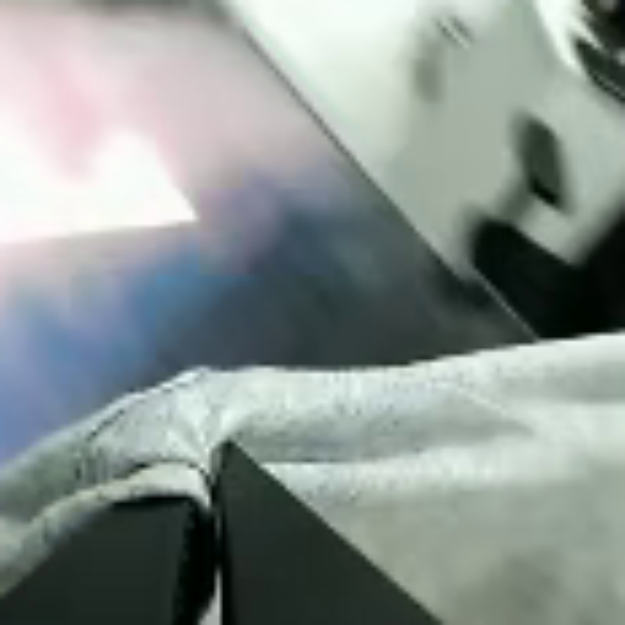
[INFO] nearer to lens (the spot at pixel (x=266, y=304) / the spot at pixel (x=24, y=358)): The spot at pixel (x=24, y=358)
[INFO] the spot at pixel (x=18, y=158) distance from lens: 1083 millimetres
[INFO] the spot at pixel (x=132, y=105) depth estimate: 1253 millimetres
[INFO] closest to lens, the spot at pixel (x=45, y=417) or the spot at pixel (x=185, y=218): The spot at pixel (x=45, y=417)
